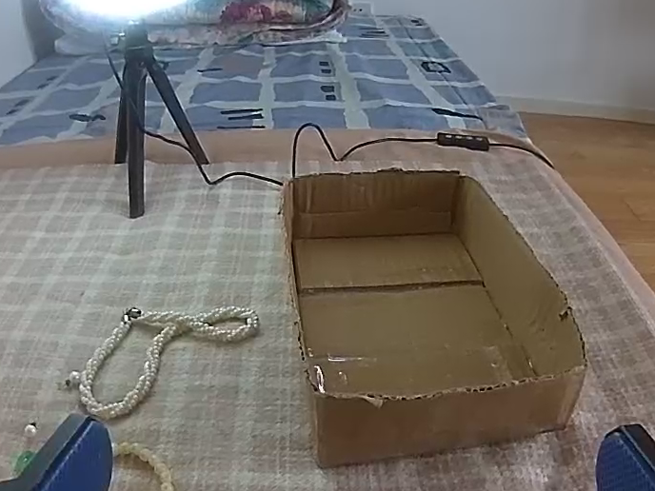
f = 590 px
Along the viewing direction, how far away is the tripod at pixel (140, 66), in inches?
23 inches or so.
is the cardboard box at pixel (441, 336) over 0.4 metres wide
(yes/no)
No.
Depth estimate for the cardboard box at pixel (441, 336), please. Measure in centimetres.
Depth: 43 centimetres.
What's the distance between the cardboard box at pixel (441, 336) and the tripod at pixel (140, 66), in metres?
It's about 0.41 metres.
